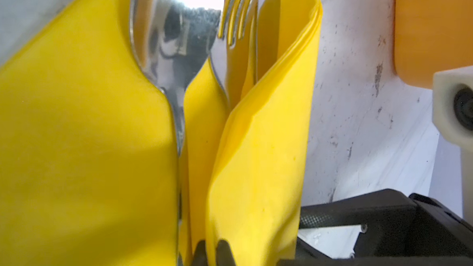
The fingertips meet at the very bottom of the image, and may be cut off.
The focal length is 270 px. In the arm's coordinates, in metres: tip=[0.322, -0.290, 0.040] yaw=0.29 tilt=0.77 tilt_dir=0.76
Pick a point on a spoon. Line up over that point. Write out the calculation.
Spoon: pixel (177, 3)
Where the gripper would land: (178, 231)
Offset right in the image: about -0.009 m
Offset up in the image: about 0.079 m
Image right, in the arm's axes = (cos(yaw), sin(yaw)) = (cos(0.29), sin(0.29)) = (0.958, 0.286)
Image up, in the arm's axes = (-sin(yaw), cos(yaw)) = (-0.286, 0.958)
Move = offset right * image right + offset up * image up = -0.009 * (0.958, 0.286) + 0.079 * (-0.286, 0.958) = (-0.031, 0.073) m
Target = tip + move = (0.322, -0.290) + (-0.031, 0.073) = (0.291, -0.217) m
Distance to move = sqrt((-0.031)^2 + 0.073^2) = 0.079 m
Lined up before moving (within 0.02 m)? 0.079 >= 0.02, so no
